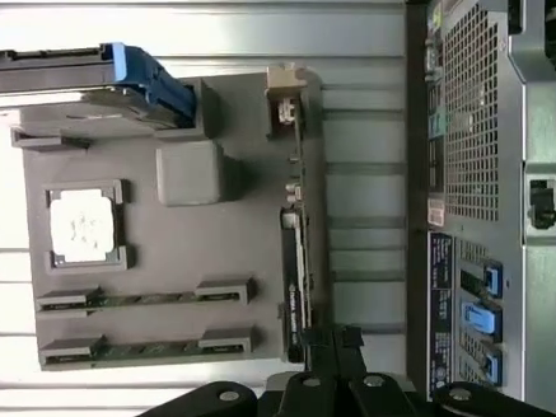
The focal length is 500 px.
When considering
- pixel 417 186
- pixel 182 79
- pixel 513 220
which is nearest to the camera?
pixel 513 220

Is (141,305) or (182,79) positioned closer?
(182,79)

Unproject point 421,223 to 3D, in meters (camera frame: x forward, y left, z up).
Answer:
(0.351, -0.102, -0.010)

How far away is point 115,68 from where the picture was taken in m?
0.216

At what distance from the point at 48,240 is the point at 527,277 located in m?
0.317

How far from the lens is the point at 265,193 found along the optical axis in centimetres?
36.2

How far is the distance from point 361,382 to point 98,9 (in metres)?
0.355

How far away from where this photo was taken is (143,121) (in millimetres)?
290

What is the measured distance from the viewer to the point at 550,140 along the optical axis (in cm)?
19.6

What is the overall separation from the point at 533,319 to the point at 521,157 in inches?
2.64

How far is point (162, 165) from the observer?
22.8 cm

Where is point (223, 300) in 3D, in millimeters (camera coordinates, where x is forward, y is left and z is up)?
(347, 37, -63)

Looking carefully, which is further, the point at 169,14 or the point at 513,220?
the point at 169,14

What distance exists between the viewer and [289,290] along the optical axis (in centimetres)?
29.3

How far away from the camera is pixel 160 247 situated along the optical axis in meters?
0.367

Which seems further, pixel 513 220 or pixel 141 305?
pixel 141 305

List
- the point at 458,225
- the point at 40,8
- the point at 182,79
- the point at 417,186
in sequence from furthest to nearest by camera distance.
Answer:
1. the point at 40,8
2. the point at 417,186
3. the point at 182,79
4. the point at 458,225

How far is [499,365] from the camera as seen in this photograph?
0.221 metres

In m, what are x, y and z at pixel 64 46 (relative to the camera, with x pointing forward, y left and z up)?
(0.376, 0.158, 0.120)

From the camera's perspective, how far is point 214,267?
14.39 inches

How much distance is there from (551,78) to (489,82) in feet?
0.124

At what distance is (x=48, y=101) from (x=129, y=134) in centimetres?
10.9

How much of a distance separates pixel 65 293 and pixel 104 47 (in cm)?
20.7
